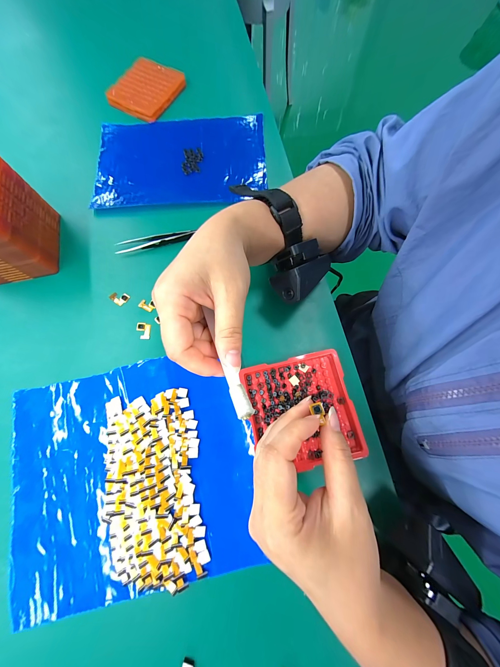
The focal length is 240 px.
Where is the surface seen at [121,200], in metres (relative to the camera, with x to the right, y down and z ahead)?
(-0.161, -0.167, 0.295)

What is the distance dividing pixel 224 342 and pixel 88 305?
19.8 cm

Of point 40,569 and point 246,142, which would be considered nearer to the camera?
point 40,569

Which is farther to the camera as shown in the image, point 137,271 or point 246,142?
point 246,142

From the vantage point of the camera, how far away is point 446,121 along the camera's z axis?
7.16 inches

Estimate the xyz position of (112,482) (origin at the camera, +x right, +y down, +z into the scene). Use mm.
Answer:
(-127, 137, 217)

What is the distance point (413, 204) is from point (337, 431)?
21.2cm

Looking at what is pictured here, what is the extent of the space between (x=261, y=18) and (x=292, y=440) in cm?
148.3

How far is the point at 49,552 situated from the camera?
0.680 feet

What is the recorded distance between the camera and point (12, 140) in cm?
33.8

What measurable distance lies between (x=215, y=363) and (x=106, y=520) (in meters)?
0.184

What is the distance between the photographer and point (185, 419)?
0.228 meters

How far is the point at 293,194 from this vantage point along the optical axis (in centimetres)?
21.5

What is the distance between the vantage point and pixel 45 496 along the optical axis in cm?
21.6

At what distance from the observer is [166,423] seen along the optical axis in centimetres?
22.9

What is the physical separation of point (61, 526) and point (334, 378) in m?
0.285

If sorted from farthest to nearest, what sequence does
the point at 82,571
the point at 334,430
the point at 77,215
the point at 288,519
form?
1. the point at 77,215
2. the point at 82,571
3. the point at 334,430
4. the point at 288,519

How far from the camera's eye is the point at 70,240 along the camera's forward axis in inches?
11.36

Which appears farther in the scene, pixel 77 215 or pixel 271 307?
pixel 77 215

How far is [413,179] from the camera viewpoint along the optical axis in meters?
0.205

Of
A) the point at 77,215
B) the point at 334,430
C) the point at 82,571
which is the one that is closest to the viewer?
the point at 334,430

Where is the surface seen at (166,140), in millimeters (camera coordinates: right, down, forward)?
(-112, -261, 319)

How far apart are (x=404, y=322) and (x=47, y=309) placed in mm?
390
